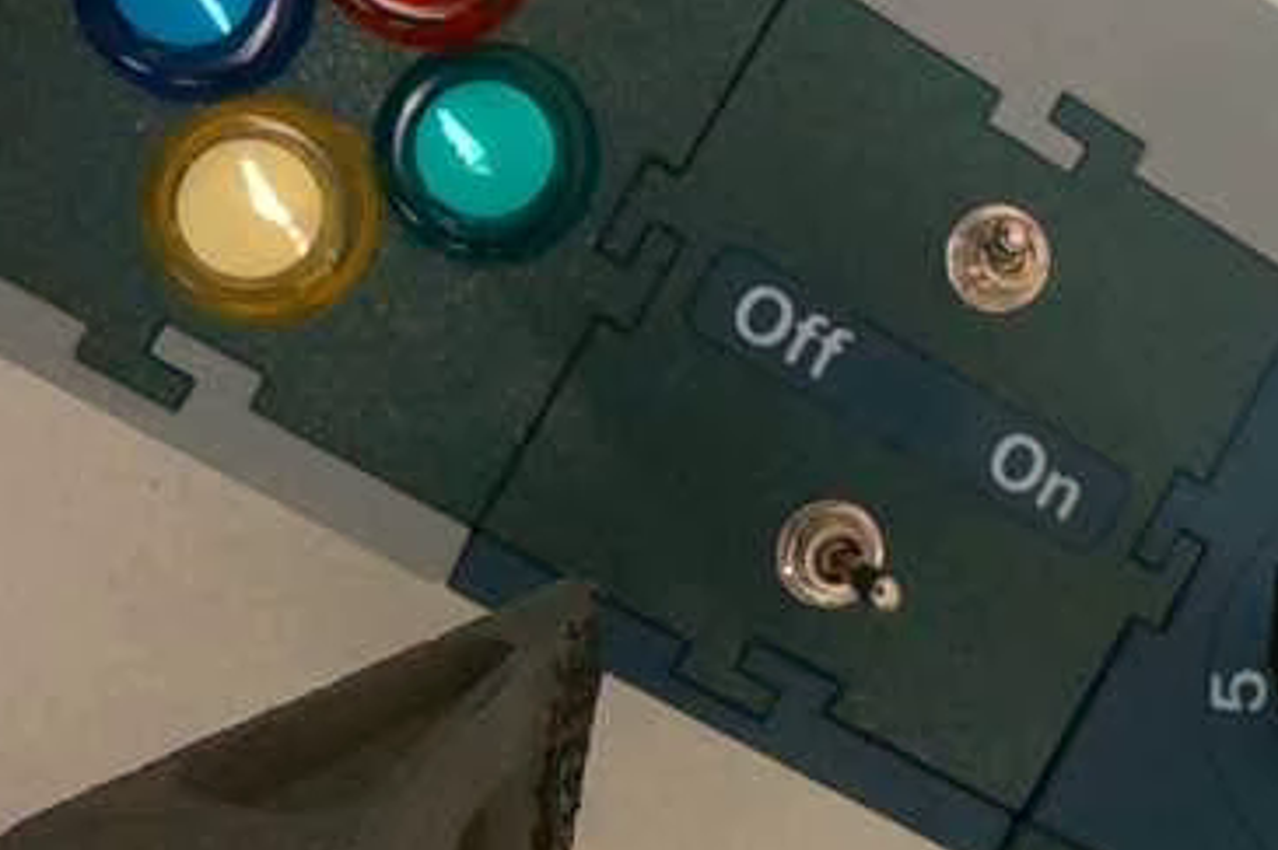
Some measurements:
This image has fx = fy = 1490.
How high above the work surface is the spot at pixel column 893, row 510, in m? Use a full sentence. Measured up from the work surface, the spot at pixel column 893, row 510 is at 0.087 m.
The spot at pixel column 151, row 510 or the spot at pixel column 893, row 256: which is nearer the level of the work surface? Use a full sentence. The one that's lower is the spot at pixel column 151, row 510.
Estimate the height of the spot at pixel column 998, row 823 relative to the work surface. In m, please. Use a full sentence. The spot at pixel column 998, row 823 is 0.086 m above the work surface.
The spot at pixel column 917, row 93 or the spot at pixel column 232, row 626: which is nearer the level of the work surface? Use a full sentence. Of the spot at pixel column 917, row 93 and the spot at pixel column 232, row 626, the spot at pixel column 232, row 626 is lower.
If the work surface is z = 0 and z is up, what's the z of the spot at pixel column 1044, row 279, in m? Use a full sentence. Measured up from the work surface, the spot at pixel column 1044, row 279 is at 0.087 m.
